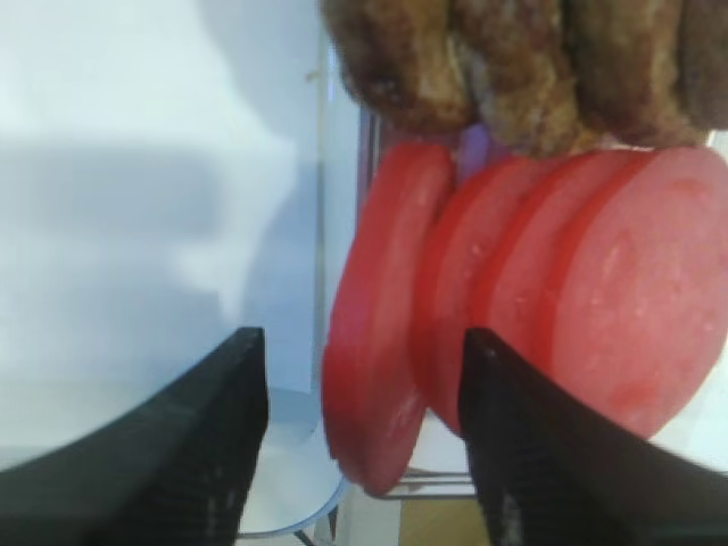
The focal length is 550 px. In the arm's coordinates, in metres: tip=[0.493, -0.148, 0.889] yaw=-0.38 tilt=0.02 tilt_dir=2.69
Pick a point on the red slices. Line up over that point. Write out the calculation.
Red slices: pixel (381, 330)
Spot straight below the gripper: (366, 409)
Gap right in the picture ~ 0.002 m
Gap up in the picture ~ 0.024 m
Picture right, in the arm's axes = (cos(yaw), sin(yaw)) = (cos(-0.38), sin(-0.38)) = (0.929, -0.371)
Picture up, in the arm's axes = (-sin(yaw), cos(yaw)) = (0.371, 0.929)
Move = gap right * picture right + gap up * picture up = 0.002 * (0.929, -0.371) + 0.024 * (0.371, 0.929) = (0.011, 0.022) m
Goal = tip + move = (0.493, -0.148) + (0.011, 0.022) = (0.504, -0.126) m
Distance to move = sqrt(0.011**2 + 0.022**2) = 0.025 m
Already lined up (within 0.02 m)? 0.025 >= 0.02, so no
